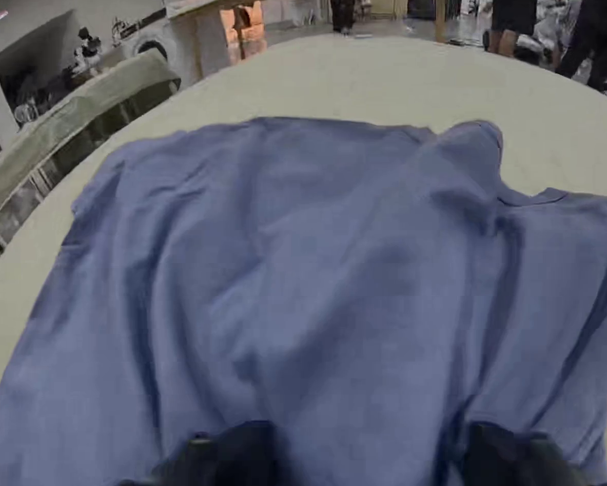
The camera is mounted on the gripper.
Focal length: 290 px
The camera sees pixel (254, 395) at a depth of 5.6 inches.
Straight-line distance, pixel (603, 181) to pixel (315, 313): 11.6 inches.
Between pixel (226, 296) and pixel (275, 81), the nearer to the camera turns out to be pixel (226, 296).
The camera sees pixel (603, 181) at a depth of 6.8 inches.
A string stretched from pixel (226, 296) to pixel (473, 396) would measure 6.1 inches.
